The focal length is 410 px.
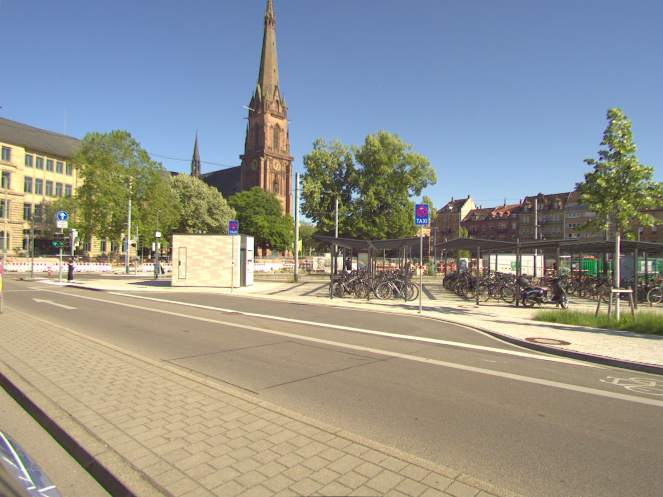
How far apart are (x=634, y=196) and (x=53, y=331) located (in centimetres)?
1385

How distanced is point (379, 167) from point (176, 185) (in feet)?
119

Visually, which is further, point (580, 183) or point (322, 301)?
point (322, 301)

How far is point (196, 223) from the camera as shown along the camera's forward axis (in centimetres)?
7192

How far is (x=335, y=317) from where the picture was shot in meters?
11.6

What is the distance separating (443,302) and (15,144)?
76.7 meters

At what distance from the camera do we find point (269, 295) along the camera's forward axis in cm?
1861

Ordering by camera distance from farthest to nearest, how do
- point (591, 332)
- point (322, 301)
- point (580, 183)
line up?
point (322, 301) > point (580, 183) > point (591, 332)

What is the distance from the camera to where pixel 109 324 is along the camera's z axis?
9488 millimetres

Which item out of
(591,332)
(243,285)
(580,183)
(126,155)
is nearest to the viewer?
(591,332)

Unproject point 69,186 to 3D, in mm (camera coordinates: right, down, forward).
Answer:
(-48120, -10989, 77247)

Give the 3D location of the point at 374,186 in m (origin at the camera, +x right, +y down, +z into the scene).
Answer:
(6.19, -8.64, 58.94)

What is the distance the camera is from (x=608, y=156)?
1149 centimetres

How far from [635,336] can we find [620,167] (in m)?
4.98

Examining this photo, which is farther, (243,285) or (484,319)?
(243,285)

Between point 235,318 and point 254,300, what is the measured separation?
5.12m

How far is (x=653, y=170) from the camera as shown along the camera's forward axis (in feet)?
34.5

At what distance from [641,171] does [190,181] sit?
72874mm

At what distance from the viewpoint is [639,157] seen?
37.0 ft

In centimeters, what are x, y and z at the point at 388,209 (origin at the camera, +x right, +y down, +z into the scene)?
(883, -586, 6394)

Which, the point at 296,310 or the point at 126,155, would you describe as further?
the point at 126,155

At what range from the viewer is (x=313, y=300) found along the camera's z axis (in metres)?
16.5

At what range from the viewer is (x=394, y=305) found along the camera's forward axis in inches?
599
